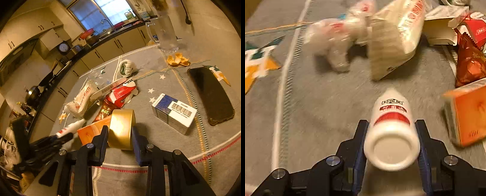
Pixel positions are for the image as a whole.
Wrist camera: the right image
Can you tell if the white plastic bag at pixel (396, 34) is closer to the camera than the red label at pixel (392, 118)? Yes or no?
no

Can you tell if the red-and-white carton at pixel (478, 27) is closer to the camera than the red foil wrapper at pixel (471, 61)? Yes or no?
no

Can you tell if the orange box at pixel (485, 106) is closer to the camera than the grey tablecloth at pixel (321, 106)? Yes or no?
yes

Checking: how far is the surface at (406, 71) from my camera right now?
That's 0.205 m.

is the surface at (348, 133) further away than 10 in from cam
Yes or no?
no

